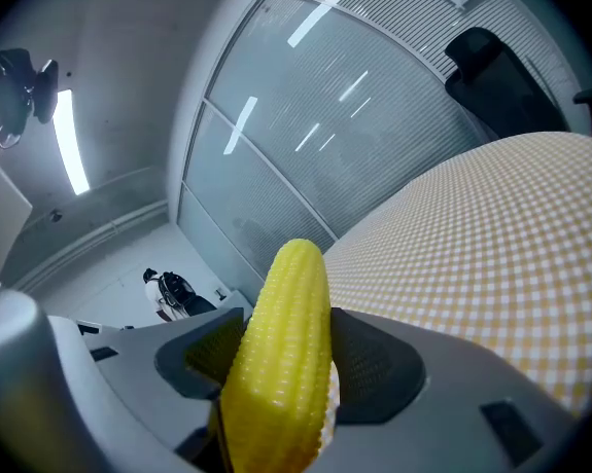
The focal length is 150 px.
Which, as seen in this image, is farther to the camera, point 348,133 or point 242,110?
point 242,110

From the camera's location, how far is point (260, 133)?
95.5 centimetres

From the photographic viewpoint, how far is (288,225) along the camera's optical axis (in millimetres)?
1232

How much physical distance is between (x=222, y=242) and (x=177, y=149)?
4.202 feet

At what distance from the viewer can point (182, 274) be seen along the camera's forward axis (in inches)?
83.52

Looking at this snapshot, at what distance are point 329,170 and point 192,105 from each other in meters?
1.50

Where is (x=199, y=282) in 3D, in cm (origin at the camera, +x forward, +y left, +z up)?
(222.1, 156.6, -75.8)

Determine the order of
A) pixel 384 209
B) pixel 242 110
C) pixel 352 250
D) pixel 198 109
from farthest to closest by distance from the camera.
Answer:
pixel 198 109, pixel 242 110, pixel 384 209, pixel 352 250

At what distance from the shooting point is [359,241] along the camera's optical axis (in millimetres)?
604

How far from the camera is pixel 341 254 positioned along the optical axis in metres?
0.64

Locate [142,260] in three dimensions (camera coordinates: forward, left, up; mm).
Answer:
(1824, 2432, -402)

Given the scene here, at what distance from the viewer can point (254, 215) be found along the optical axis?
1.35 metres

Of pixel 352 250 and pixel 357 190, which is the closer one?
pixel 352 250

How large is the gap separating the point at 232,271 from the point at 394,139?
219.9 centimetres

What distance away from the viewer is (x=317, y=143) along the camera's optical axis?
843mm

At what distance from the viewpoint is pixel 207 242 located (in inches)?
78.44

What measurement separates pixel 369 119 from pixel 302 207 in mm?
684

